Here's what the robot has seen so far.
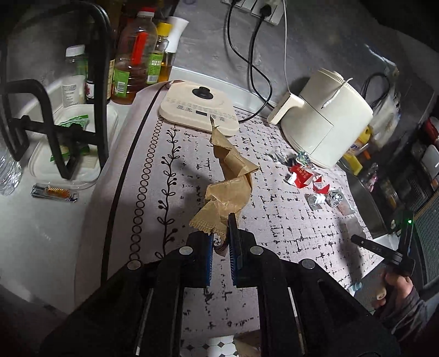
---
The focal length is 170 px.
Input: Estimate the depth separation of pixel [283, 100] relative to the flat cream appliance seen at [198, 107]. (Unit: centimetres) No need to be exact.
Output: about 7 cm
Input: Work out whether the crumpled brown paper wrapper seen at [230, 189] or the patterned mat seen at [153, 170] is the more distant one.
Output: the patterned mat
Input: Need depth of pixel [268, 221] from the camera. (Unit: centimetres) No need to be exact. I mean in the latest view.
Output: about 25 cm
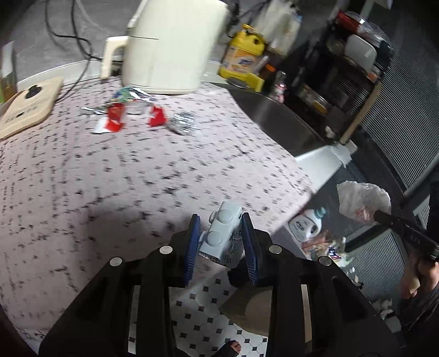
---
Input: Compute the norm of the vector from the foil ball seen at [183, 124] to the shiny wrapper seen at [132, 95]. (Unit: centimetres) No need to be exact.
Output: about 13 cm
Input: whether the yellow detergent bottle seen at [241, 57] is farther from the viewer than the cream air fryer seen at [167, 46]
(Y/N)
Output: Y
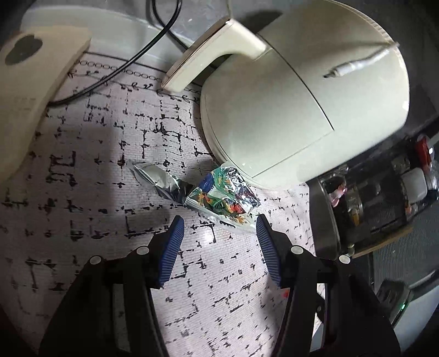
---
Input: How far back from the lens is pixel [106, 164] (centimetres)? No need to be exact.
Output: about 12 cm
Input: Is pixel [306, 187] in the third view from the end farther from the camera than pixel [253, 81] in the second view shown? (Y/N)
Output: N
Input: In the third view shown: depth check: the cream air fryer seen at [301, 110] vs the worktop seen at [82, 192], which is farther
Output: the cream air fryer
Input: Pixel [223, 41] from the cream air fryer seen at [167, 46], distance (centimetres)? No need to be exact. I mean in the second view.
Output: about 39 cm
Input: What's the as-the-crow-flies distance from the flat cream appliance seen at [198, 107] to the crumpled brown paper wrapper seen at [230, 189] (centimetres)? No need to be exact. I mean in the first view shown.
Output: about 26 cm
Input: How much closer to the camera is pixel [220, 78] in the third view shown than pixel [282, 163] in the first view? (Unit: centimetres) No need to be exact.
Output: 18 cm
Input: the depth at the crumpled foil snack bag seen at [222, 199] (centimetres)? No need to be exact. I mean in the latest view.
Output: about 15 cm
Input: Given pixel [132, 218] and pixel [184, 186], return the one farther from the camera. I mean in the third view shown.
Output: pixel [184, 186]
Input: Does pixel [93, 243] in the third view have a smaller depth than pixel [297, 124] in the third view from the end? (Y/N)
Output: Y
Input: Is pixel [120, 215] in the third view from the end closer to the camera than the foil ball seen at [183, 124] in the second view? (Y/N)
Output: Y
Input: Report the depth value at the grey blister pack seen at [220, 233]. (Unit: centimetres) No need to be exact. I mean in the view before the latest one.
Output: about 11 cm
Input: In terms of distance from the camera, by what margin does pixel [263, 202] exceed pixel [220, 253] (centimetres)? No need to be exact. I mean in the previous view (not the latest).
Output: about 14 cm
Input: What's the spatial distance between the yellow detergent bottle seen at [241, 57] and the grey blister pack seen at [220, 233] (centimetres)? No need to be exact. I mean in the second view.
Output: about 66 cm
